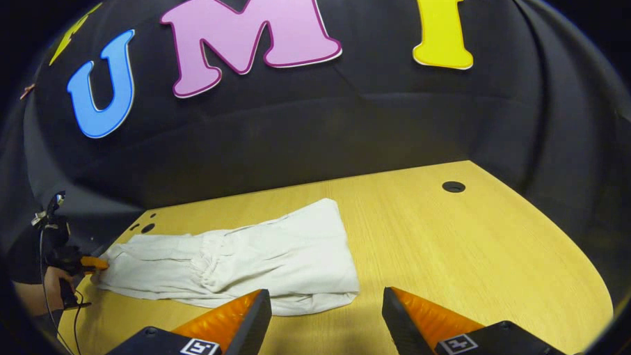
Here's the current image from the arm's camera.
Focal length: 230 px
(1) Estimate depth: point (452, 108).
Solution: 45.7cm
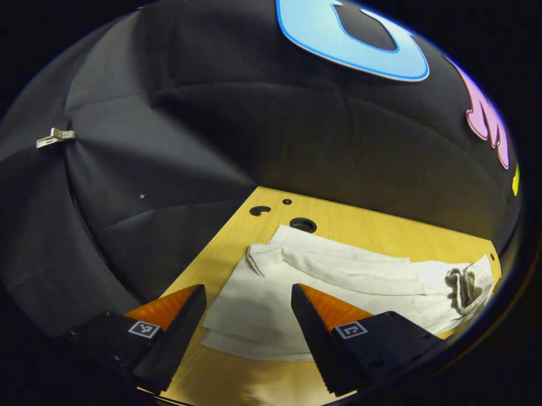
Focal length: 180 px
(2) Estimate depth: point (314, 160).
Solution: 36.3cm
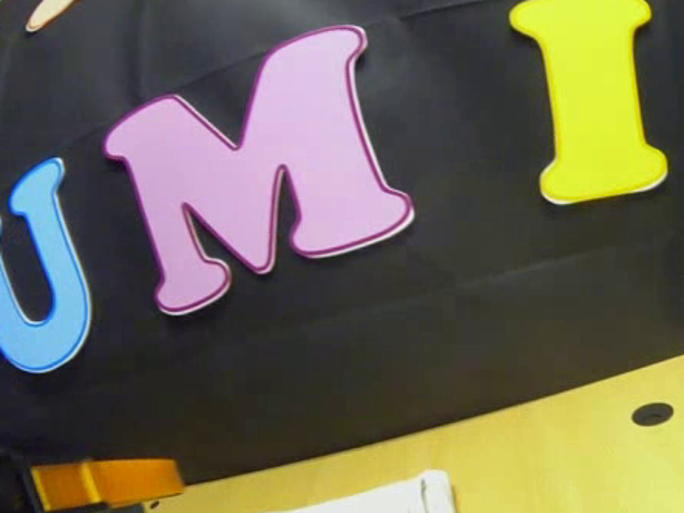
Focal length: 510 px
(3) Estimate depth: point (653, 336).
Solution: 56.4cm
